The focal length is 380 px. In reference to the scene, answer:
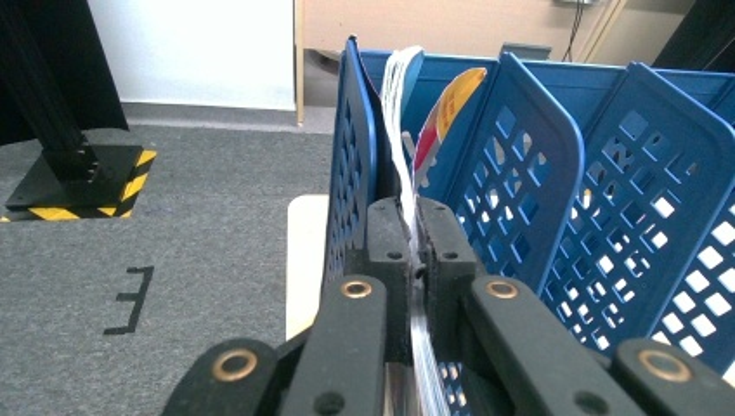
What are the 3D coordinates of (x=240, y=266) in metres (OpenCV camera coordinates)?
(-0.381, 0.172, 1.117)

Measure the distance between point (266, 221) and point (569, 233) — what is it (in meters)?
1.09

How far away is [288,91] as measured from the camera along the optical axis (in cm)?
152.8

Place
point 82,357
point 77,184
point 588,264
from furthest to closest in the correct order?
point 77,184 > point 82,357 > point 588,264

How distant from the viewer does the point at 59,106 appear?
1096 millimetres

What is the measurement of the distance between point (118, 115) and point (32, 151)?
333mm

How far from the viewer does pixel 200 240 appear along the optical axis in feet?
3.81

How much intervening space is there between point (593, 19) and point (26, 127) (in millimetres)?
2160

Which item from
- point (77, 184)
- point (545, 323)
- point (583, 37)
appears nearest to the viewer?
point (545, 323)

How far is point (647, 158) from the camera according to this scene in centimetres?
20.4

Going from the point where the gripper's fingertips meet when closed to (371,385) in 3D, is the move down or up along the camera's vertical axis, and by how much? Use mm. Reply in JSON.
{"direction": "down", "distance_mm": 16}

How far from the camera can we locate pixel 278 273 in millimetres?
1115

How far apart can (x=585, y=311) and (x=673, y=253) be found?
0.08 meters

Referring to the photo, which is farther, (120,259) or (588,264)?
(120,259)

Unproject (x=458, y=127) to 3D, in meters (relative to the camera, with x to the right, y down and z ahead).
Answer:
(0.054, -0.048, 0.225)

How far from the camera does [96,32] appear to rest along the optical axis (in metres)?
1.13

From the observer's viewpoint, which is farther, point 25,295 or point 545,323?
point 25,295

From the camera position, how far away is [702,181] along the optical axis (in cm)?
17.6

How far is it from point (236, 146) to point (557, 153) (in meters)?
1.47

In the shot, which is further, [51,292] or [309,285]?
[51,292]

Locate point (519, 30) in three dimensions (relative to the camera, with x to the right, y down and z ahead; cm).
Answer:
(59.9, -70.7, 148.4)

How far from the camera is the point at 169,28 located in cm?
129.9

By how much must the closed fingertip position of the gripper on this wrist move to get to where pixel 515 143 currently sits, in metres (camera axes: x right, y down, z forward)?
(0.064, -0.040, 0.073)

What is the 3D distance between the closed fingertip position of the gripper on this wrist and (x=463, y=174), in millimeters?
139

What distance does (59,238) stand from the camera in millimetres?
1110

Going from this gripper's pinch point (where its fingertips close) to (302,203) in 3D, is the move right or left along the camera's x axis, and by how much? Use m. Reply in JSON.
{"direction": "left", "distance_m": 0.092}

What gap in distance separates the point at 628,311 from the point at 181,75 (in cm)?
158.8
